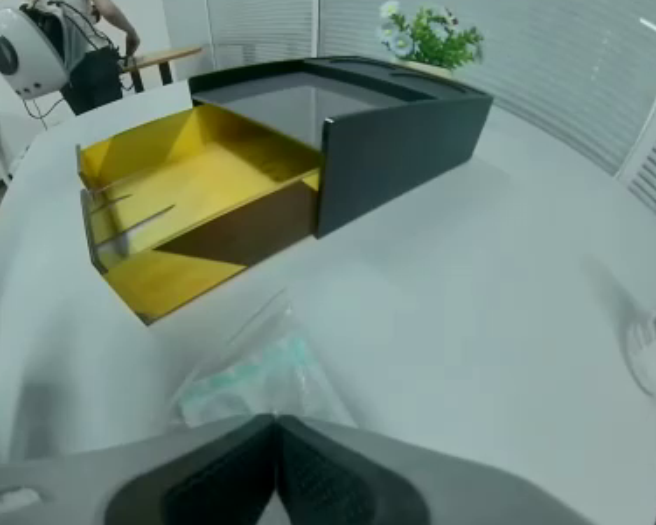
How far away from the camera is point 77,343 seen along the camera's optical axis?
10.8cm

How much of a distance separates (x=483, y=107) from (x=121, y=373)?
1.248ft

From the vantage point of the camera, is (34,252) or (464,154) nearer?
(34,252)

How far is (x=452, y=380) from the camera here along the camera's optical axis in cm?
12.9

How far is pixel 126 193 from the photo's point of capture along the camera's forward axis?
0.651 feet

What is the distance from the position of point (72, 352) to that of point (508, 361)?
10.14 inches

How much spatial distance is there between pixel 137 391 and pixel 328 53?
1275 mm

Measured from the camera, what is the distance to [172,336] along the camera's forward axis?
0.124 meters

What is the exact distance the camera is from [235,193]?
20.4 cm

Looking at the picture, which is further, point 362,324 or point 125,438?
point 362,324

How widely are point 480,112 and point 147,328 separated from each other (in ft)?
1.152

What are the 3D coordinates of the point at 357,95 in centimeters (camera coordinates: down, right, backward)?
(-15.5, 3.2, -22.9)

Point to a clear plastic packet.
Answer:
(249, 370)

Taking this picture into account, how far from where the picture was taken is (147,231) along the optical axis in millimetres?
168

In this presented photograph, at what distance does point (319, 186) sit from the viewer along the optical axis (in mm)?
157

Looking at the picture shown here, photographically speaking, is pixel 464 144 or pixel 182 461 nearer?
pixel 182 461

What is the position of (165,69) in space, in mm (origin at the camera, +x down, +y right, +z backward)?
(-1357, -1038, -1369)

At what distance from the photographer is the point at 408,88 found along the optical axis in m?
0.224
